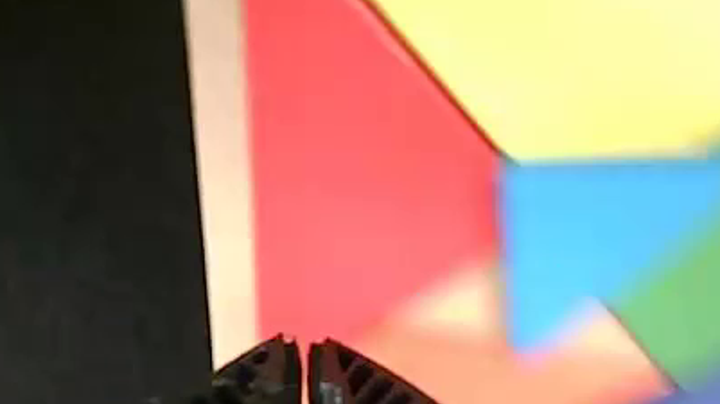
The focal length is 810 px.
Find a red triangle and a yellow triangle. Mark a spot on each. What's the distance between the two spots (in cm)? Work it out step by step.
Red triangle: at (345, 178), depth: about 13.3 cm
Yellow triangle: at (597, 17), depth: about 11.5 cm
Difference across the image: about 4.1 cm
Depth difference = 13.3 - 11.5 = 1.8 cm
Straight-line distance = sqrt(difference across the image^2 + depth difference^2) = sqrt(4.1^2 + 1.8^2) = 4.5 cm
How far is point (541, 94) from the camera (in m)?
0.122
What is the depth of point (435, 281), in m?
0.141
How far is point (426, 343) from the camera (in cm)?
14.8
